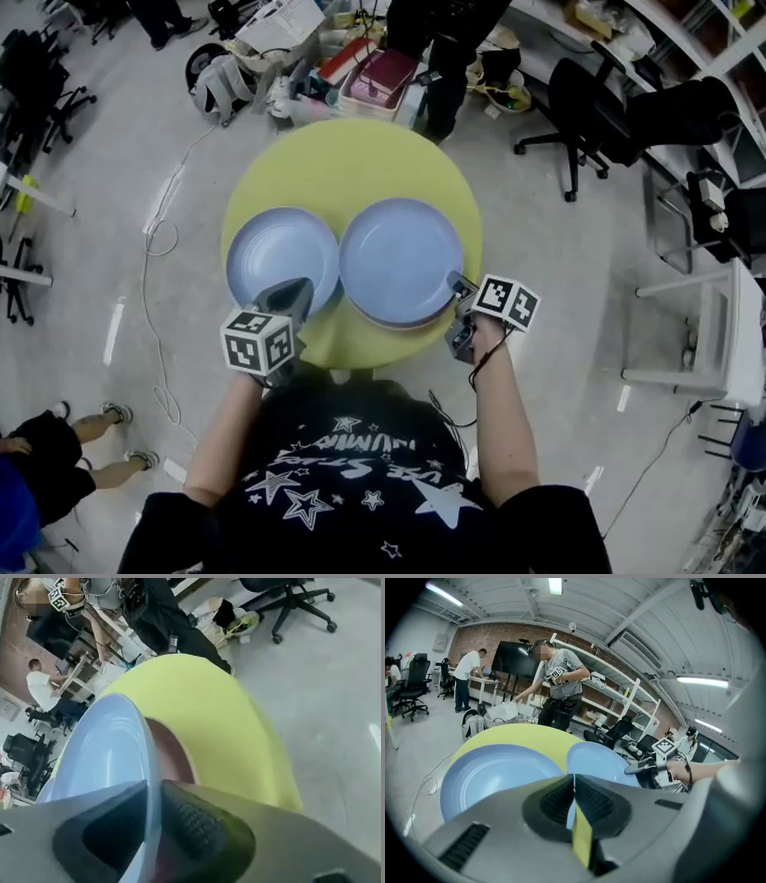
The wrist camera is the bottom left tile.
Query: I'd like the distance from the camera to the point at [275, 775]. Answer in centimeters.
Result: Roughly 13 centimeters.
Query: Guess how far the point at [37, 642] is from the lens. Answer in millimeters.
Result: 1420 millimeters.
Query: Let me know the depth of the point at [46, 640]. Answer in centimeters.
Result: It's about 143 centimeters away.
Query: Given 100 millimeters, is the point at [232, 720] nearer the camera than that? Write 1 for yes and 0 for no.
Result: 0
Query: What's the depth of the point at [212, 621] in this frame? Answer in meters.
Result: Around 1.30 meters.
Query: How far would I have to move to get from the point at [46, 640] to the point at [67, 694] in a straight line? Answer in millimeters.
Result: That's roughly 1694 millimeters.
